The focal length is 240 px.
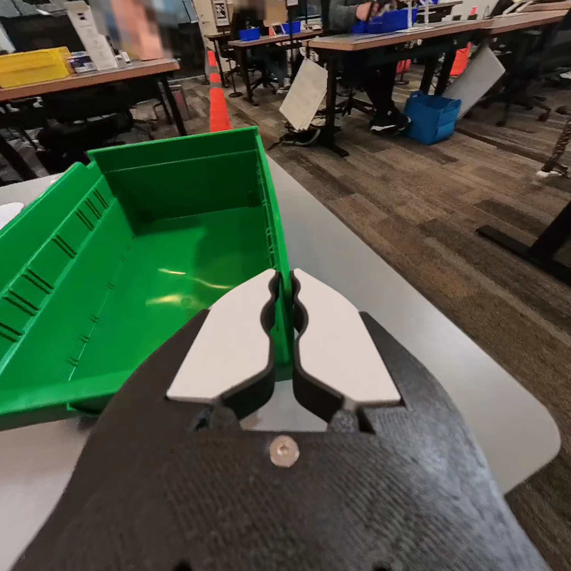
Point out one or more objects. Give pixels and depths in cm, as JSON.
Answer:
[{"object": "grey table", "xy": [386, 309], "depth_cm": 22.7}]

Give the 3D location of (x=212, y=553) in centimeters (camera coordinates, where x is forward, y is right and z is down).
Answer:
(3.8, -1.2, 4.3)

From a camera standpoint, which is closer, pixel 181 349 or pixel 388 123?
pixel 181 349

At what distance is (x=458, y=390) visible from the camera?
0.175 meters

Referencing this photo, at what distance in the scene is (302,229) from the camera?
0.321 metres

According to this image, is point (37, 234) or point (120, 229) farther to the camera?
point (120, 229)

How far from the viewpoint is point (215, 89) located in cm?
249.7

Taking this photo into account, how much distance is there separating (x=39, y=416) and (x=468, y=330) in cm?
118.8

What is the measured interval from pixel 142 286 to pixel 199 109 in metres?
4.628

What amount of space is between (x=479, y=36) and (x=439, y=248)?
1933 millimetres

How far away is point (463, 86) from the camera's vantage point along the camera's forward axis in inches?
82.96

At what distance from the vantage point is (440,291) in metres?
1.082

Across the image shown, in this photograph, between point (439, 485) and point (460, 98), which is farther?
point (460, 98)

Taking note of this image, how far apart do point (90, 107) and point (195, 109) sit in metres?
2.885

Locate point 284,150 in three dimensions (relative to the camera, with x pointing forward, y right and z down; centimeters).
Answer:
(234.6, -1.0, -132.7)

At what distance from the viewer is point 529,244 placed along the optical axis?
1.223m

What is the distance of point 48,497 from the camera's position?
155 millimetres

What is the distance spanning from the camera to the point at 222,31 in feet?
12.707
